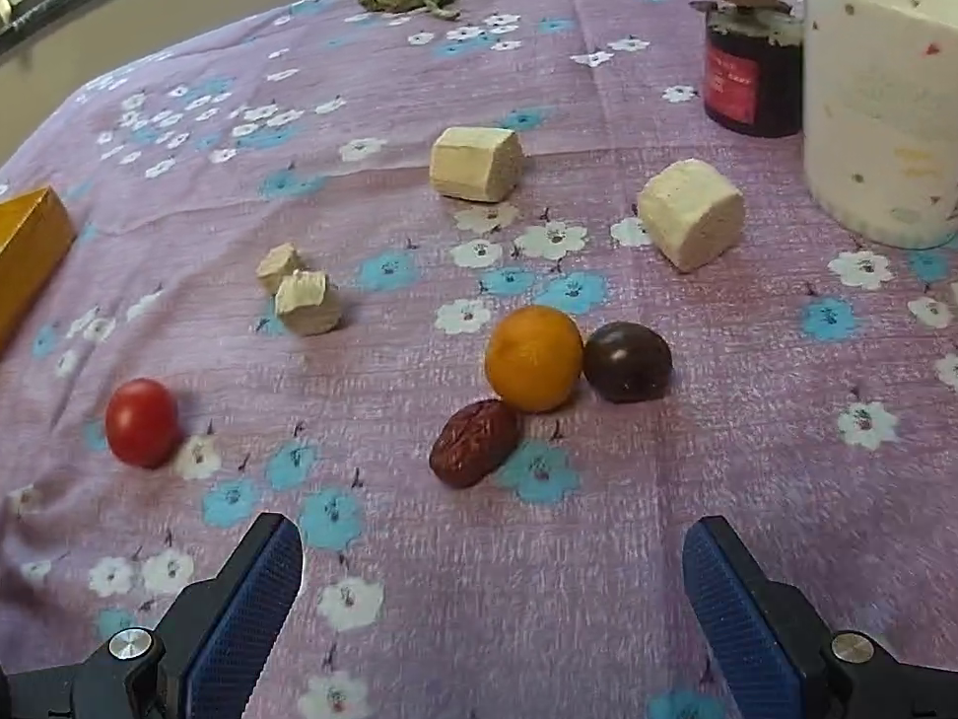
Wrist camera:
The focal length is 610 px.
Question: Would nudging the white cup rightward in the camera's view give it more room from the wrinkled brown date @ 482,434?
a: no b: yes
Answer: b: yes

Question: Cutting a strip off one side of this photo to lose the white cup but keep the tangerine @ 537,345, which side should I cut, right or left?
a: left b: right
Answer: b: right

